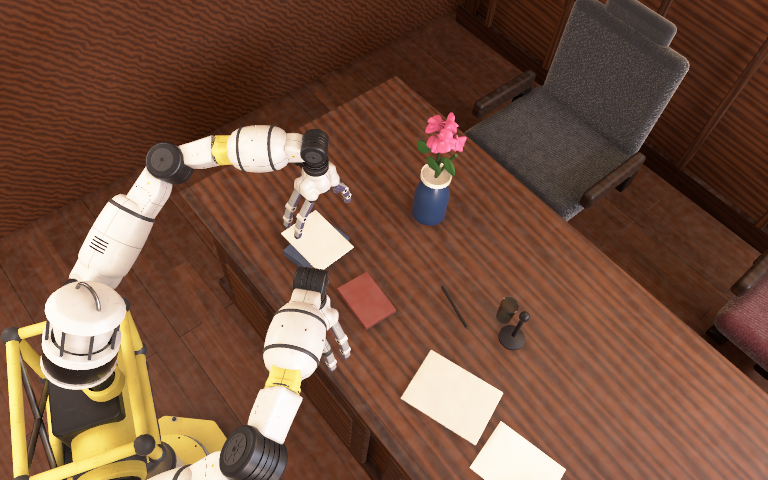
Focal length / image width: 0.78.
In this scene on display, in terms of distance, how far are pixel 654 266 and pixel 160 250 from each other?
2.774 metres

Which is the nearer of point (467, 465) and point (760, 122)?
point (467, 465)

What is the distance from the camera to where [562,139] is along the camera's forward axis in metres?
3.180

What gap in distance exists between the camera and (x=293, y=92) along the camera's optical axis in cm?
404.0

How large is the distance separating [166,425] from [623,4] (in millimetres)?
2830

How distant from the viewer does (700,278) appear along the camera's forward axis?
3.443 meters

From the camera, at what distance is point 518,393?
2.175 meters

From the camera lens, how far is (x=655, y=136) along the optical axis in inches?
152.91

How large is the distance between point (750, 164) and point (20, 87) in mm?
3845

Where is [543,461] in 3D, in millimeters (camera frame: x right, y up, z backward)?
(538, -747, -2044)

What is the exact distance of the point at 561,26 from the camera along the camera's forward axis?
12.533 feet

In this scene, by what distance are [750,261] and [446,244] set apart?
7.023ft

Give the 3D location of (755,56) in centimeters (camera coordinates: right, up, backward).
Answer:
(183.8, 90.8, -299.9)

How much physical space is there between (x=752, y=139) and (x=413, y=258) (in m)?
2.248

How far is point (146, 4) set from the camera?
9.562ft

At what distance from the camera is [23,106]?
2854 millimetres

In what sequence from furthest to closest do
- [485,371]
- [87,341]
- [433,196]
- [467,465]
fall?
[433,196], [485,371], [467,465], [87,341]

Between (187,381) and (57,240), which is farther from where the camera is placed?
(57,240)

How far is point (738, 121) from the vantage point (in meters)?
3.401

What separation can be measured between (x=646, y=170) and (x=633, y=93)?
1091mm

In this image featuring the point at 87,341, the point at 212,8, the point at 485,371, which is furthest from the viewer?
the point at 212,8

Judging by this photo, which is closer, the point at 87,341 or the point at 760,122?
the point at 87,341

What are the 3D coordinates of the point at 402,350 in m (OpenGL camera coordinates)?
(0.068, -0.408, -2.236)
